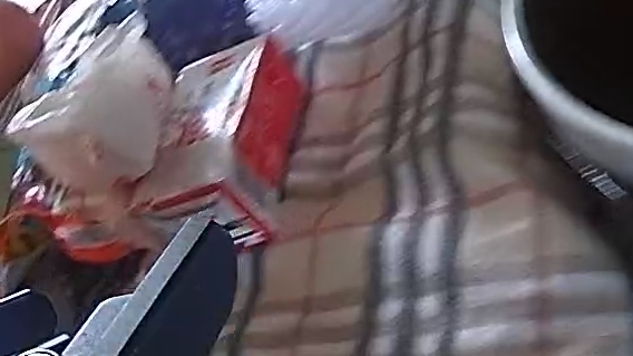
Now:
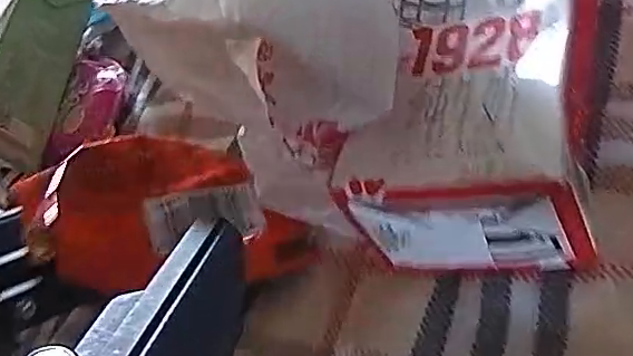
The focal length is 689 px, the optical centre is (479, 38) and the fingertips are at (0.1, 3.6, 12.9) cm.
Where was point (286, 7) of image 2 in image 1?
[97, 119]
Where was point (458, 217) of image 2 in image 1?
[197, 217]
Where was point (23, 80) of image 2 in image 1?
out of view
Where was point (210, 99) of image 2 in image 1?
[74, 178]
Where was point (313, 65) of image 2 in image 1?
[115, 148]
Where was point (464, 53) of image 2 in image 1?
[201, 131]
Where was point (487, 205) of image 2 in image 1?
[202, 207]
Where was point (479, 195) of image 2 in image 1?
[192, 200]
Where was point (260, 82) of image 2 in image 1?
[95, 162]
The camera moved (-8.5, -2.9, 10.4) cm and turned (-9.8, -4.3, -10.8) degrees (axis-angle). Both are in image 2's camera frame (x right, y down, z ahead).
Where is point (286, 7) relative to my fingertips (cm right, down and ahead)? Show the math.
Match in image 1: (97, 119)
Lens distortion: too large to triangulate
Depth ≈ 12.5 cm
Right of the camera = (x − centre x) × depth ÷ focal length = (286 − 479) × 12.5 ÷ 689 = -3.5 cm
Down from the camera = (y − centre y) × depth ÷ focal length = (7 − 38) × 12.5 ÷ 689 = -0.6 cm
Offset = (right, down, depth) − fingertips = (-3.5, -0.6, 12.5) − (0.1, 3.6, 12.9) = (-3.6, -4.2, -0.4) cm
Between the fingers? no
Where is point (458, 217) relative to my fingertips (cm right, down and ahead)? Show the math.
Match in image 1: (197, 217)
Lens distortion: too large to triangulate
Depth ≈ 12.7 cm
Right of the camera = (x − centre x) × depth ÷ focal length = (458 − 479) × 12.7 ÷ 689 = -0.4 cm
Down from the camera = (y − centre y) × depth ÷ focal length = (217 − 38) × 12.7 ÷ 689 = 3.3 cm
Offset = (right, down, depth) − fingertips = (-0.4, 3.3, 12.7) − (0.1, 3.6, 12.9) = (-0.5, -0.3, -0.2) cm
Between the fingers? yes
